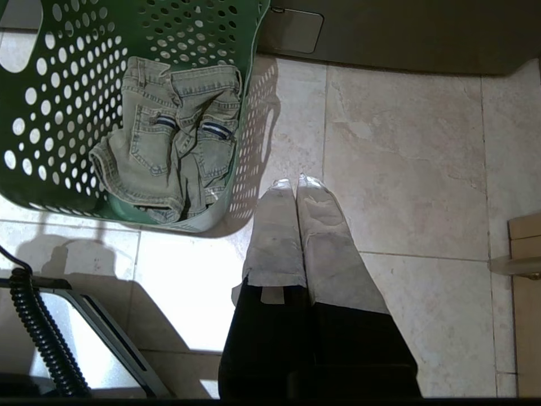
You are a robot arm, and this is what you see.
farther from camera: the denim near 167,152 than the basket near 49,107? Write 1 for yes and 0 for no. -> 1
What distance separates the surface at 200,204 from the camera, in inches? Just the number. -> 25.8
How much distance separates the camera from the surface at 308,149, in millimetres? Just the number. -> 737
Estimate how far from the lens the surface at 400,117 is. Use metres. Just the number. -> 0.762
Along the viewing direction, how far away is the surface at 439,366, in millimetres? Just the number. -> 672
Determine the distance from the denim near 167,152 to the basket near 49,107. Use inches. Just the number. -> 8.1
